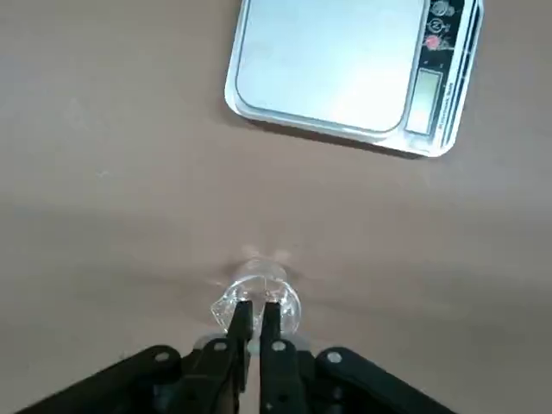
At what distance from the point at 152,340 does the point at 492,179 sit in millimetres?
354

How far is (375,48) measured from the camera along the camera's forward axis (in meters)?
0.268

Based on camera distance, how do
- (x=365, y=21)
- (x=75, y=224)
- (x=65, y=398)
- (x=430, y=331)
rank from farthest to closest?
(x=430, y=331), (x=75, y=224), (x=365, y=21), (x=65, y=398)

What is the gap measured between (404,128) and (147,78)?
22.7cm

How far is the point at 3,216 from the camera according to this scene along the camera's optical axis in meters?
0.297

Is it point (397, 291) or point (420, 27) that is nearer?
point (420, 27)

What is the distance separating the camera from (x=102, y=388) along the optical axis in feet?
0.290

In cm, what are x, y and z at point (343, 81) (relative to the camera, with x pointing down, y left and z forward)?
(-10.5, -5.3, 26.7)

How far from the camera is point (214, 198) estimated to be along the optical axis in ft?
0.999

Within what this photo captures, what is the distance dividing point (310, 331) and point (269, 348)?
0.729 feet

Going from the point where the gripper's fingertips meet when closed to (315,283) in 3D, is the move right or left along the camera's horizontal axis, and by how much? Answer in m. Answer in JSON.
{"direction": "right", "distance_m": 0.044}

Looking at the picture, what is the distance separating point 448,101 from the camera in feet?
0.938

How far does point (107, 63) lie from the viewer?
29.2 centimetres

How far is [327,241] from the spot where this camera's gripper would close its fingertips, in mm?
167

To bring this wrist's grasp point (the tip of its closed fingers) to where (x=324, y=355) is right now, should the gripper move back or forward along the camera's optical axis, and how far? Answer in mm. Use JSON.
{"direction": "back", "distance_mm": 51}

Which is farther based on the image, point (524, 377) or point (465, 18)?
point (524, 377)

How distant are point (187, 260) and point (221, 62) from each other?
0.592 feet

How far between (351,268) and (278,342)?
21.6 centimetres

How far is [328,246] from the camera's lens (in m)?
0.312

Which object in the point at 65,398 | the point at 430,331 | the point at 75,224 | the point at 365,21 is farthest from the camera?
the point at 430,331

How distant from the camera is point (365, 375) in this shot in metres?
0.093

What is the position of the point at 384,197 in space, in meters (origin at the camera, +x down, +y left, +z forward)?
(-0.014, -0.099, 0.311)

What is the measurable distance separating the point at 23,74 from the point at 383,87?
12.14 inches

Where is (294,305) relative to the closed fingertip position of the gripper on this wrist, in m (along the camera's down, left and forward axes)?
(0.019, -0.021, 0.091)

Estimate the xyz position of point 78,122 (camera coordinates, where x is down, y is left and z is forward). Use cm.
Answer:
(-7.9, 17.6, 29.5)

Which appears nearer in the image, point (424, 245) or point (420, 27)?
point (420, 27)

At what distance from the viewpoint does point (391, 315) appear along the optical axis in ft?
1.048
